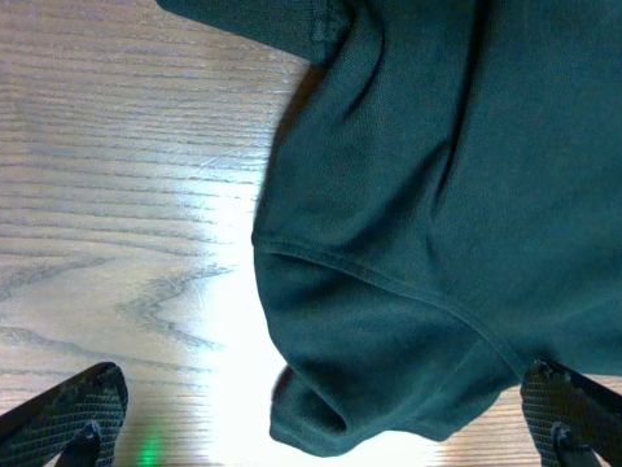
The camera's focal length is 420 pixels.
Estimate the camera's range to point <482, 414>.
Answer: 11.2 in
What's the distance to point <533, 358> from the camera position?
Answer: 10.4 in
how far point <482, 414> from point <533, 358>
Answer: 2.2 in
Along the optical axis, what's the offset from point <353, 86> to point <588, 279>?
Answer: 2.1 in
What's the camera's distance to point <195, 446>?
Answer: 11.3 in
Depth-wise, point <198, 310> or point <434, 30>: which comes first?
Answer: Point <434, 30>
What's the as-the-crow-flies distance from point <353, 86> to point <195, 446>?
Answer: 10.0 in
Distance between point <198, 310> and point <434, 30> please
Answer: 7.3 in
